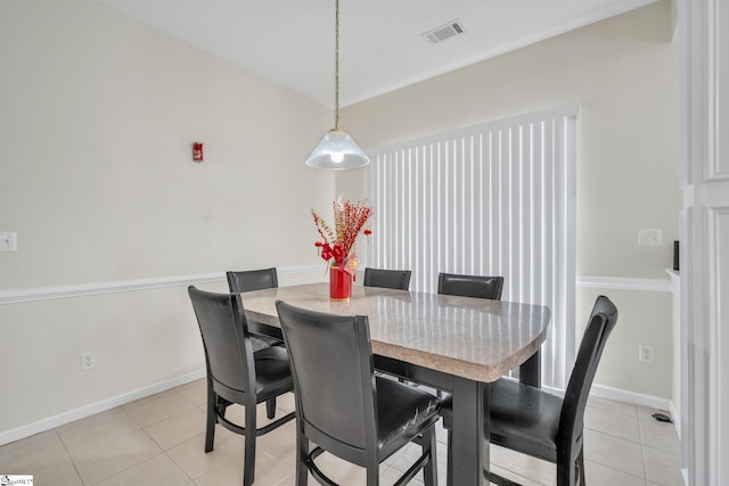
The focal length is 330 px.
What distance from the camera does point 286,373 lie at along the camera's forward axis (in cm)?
173

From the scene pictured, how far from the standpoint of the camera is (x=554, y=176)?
2.63 metres

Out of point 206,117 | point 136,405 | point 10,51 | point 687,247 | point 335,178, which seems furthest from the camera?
point 335,178

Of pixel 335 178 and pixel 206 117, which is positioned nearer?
pixel 206 117

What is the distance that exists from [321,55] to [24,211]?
2508 millimetres

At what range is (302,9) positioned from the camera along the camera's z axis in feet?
7.86

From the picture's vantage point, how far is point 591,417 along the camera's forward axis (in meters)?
2.23

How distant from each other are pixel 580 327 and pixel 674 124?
1.58 metres

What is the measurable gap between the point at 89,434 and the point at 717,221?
10.4 feet

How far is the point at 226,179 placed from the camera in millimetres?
3123

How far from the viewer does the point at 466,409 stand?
1.03 meters

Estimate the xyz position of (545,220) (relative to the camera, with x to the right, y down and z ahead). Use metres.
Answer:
(1.48, -0.19, 2.68)

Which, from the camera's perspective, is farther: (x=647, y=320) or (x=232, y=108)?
(x=232, y=108)

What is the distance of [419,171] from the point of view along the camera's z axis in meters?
3.45

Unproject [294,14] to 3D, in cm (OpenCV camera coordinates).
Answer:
(-52, -171, 245)

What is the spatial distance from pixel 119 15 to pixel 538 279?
12.6 feet

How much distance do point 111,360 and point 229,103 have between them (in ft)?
7.87

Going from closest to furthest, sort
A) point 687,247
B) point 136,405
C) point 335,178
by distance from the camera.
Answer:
point 687,247
point 136,405
point 335,178

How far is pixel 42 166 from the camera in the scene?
2105mm

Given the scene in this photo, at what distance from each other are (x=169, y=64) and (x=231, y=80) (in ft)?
1.85

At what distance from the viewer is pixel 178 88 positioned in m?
2.78

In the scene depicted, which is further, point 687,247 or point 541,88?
point 541,88

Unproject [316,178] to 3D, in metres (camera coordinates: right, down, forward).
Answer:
(-0.60, -0.81, 4.05)
